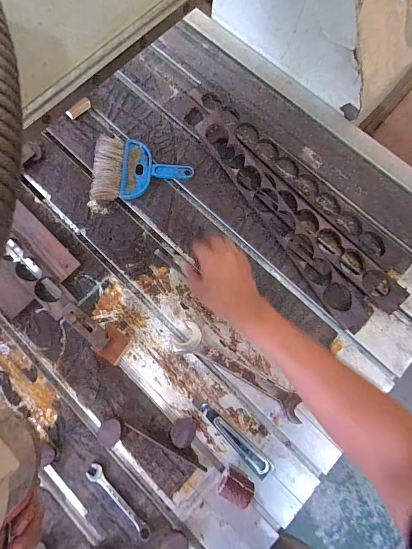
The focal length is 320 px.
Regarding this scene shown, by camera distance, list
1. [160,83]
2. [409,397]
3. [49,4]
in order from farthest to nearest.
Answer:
[409,397] → [160,83] → [49,4]

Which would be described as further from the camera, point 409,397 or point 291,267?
point 409,397

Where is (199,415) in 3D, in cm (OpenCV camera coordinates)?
(-1.3, 22.8, 52.4)

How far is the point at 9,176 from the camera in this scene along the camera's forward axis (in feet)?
0.27

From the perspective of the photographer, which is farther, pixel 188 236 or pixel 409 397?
pixel 409 397

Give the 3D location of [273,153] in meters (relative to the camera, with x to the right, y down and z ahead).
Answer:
(0.130, -0.238, 0.631)

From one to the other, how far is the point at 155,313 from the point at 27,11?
43.1cm

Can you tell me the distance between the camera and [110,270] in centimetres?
56.5

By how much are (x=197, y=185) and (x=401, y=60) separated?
1.535ft

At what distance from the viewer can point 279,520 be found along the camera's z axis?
50.6 cm

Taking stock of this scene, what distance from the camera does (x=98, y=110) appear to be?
2.076 ft

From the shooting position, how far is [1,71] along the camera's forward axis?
83 millimetres

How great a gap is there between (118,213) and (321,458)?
0.54m

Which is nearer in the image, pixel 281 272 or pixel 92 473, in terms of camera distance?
pixel 92 473

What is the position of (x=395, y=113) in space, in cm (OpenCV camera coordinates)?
(47.5, -40.9, 83.2)

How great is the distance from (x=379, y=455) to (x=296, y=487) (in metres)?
0.23

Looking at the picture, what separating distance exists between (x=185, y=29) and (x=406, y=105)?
1.840 ft

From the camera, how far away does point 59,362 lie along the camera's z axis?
0.53 meters

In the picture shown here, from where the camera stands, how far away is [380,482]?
1.124ft

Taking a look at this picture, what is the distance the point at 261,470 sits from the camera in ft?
1.67

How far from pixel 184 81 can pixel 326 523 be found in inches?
57.76

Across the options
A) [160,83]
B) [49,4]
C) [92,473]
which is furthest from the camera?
[160,83]

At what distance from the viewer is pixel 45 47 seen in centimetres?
23.7
